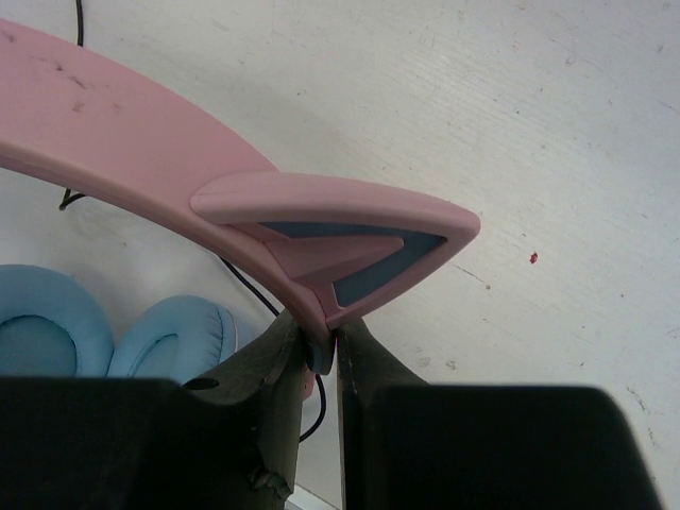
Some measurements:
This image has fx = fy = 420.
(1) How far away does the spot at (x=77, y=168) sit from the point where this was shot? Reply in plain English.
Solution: Maybe 2.6 inches.
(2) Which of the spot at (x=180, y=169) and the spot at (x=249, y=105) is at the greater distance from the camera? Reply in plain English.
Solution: The spot at (x=249, y=105) is the farther one.
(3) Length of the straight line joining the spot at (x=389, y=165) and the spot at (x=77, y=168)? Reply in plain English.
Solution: About 7.4 inches, straight-line.
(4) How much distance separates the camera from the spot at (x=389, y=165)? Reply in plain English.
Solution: Estimated at 9.3 inches.
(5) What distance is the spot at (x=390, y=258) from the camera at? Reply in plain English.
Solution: Close to 3.7 inches.
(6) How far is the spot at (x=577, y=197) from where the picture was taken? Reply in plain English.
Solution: Roughly 9.0 inches.
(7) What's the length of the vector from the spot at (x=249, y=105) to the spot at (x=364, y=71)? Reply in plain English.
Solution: Somewhere around 2.7 inches.
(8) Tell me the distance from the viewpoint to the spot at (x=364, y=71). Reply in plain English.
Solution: Its depth is about 9.3 inches.
